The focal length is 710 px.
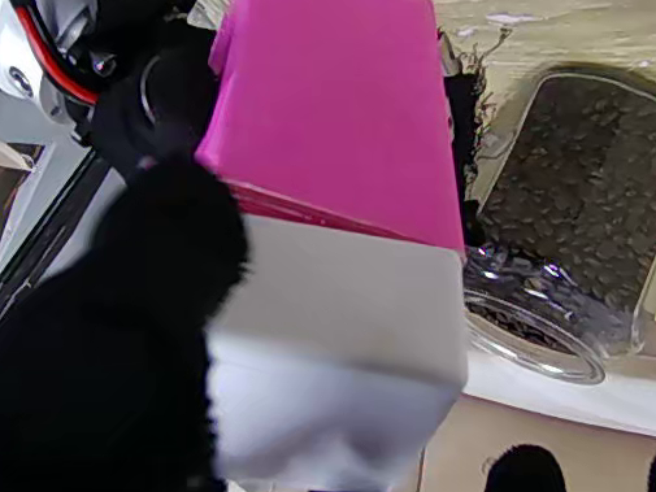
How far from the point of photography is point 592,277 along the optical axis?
32.1cm

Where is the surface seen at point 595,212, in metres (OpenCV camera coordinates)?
(0.126, -0.016, 0.327)

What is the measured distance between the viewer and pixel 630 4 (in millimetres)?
314

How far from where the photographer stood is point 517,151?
354mm

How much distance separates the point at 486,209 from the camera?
1.146 ft

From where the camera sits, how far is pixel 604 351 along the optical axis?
0.34m

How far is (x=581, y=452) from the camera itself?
0.68 metres

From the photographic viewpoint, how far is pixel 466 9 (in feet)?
1.24

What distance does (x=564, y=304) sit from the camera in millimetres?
327

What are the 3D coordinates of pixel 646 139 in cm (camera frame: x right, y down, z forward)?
(15.7, -5.3, 34.0)

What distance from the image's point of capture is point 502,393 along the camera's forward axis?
2.563 ft
